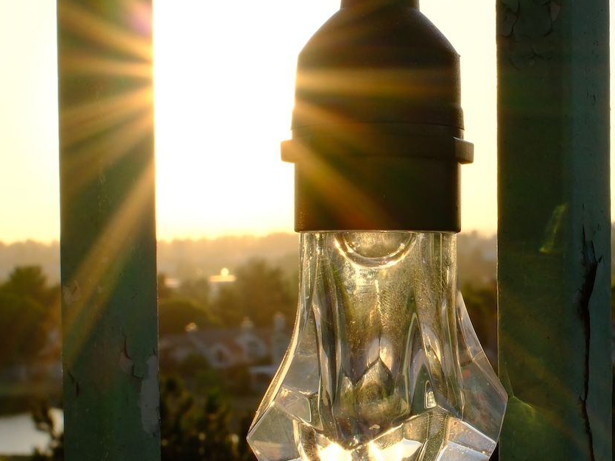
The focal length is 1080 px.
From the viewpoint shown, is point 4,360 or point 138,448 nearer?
point 138,448

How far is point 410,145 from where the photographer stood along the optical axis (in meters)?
0.54

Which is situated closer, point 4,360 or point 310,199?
point 310,199

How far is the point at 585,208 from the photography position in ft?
1.75

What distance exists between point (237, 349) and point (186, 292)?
3673mm

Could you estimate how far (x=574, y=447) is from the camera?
1.73 feet

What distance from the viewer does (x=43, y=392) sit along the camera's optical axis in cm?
1808

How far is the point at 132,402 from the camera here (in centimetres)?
63

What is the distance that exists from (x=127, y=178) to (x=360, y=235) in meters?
0.15

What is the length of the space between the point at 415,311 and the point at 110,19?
24cm

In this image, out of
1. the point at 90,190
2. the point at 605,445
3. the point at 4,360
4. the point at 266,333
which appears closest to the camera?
the point at 605,445

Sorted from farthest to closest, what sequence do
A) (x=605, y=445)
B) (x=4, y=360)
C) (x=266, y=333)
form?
(x=266, y=333)
(x=4, y=360)
(x=605, y=445)

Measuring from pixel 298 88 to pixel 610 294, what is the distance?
0.19 metres

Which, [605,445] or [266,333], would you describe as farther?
[266,333]

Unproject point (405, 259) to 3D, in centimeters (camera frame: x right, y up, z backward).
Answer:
(5, -1, -56)

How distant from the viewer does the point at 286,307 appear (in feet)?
64.7

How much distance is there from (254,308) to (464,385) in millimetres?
22981

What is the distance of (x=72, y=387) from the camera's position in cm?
63

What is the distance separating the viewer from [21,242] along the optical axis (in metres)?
13.5

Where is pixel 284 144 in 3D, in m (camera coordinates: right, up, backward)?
(-0.01, 0.04, -0.57)

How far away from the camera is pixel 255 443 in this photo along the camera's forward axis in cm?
57

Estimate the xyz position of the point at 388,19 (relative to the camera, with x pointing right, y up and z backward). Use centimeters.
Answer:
(4, 11, -56)

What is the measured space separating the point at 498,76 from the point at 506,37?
2cm
